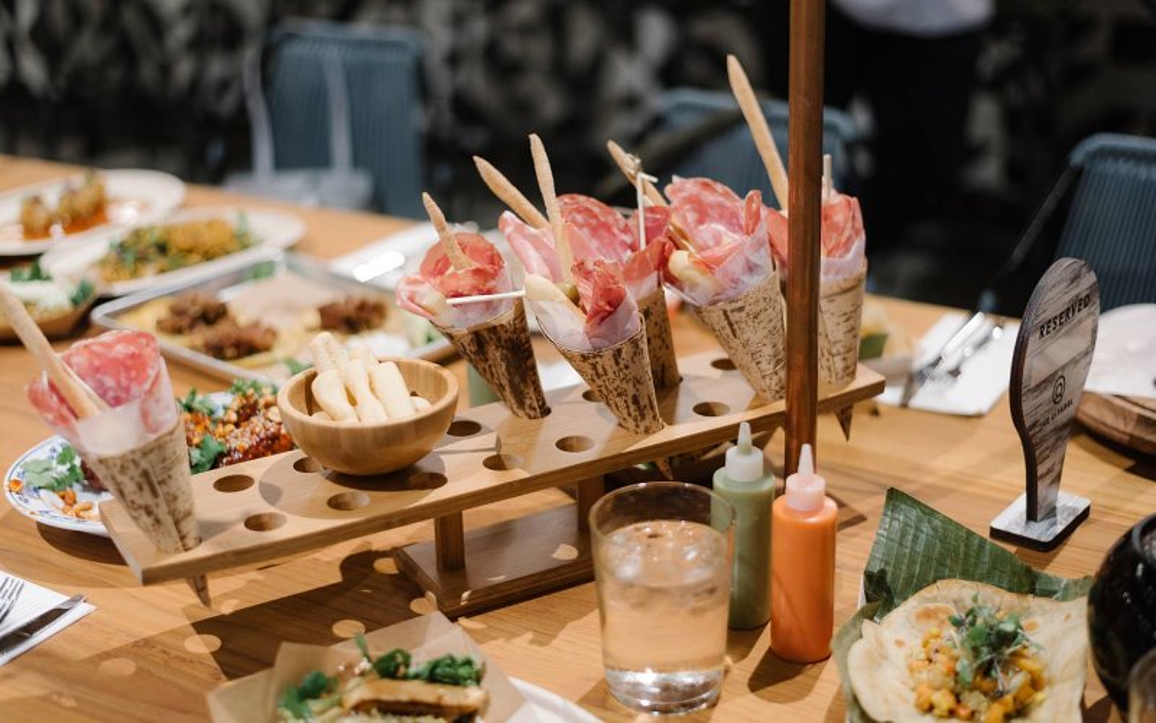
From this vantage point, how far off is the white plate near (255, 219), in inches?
80 inches
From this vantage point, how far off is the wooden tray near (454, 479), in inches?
48 inches
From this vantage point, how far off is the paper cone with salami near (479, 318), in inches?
49 inches
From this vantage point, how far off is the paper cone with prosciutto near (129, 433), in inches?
44 inches
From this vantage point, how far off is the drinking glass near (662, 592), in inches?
44 inches
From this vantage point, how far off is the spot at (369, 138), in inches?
102 inches
